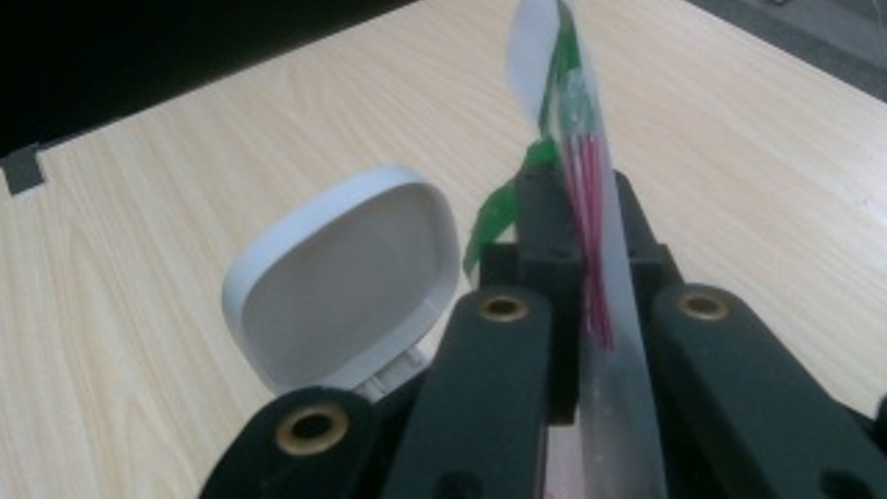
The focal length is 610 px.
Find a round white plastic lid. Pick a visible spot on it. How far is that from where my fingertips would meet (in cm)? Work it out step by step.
Where the fingertips would meet: at (556, 201), depth ≈ 11.2 cm
Round white plastic lid: at (339, 284), depth ≈ 18.3 cm
Forward = object depth - fingertip depth = 18.3 - 11.2 = 7.1 cm
Right of the fingertips ≈ -6.0 cm
Down from the fingertips ≈ 2.9 cm
Total distance = sqrt(forward^2 + right^2 + down^2) = sqrt(7.1^2 + (-6.0)^2 + 2.9^2) = 9.7 cm
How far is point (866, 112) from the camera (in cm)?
46.1
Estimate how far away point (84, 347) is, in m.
0.332
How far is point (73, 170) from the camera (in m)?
0.425
